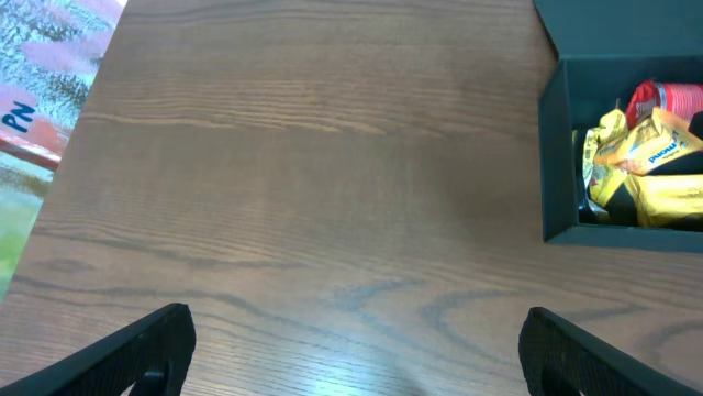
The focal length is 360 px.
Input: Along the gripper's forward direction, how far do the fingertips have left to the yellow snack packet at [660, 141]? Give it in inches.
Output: 9.6
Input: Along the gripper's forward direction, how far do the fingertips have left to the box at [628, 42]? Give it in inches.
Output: 13.2
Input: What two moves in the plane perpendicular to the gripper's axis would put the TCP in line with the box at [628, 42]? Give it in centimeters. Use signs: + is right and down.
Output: (28.8, -5.6)
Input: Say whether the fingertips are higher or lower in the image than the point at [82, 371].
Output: higher
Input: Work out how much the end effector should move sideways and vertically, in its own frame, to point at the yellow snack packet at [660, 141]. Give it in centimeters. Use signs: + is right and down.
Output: (28.2, 2.4)
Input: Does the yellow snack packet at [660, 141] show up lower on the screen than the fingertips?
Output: no
